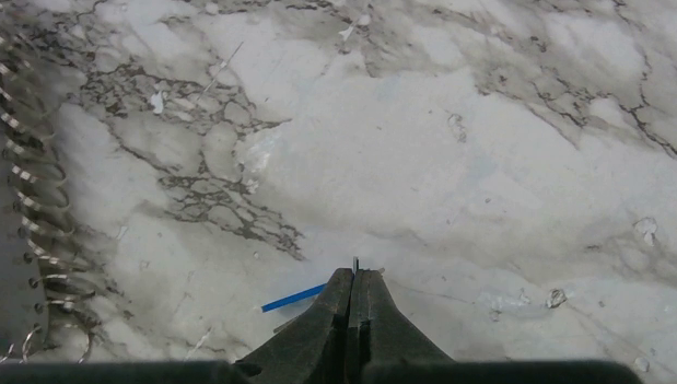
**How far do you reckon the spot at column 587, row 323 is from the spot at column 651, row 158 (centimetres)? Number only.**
7.1

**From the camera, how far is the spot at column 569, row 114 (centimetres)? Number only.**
18.7

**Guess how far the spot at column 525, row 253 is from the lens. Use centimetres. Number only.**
18.3

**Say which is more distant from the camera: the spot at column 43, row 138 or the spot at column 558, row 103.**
spot at column 43, row 138

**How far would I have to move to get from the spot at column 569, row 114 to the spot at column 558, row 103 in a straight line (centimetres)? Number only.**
0.6

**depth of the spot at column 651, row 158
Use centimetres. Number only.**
18.0

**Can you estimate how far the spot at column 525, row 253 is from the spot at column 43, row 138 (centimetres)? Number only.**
21.0

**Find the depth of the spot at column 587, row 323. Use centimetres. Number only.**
17.6

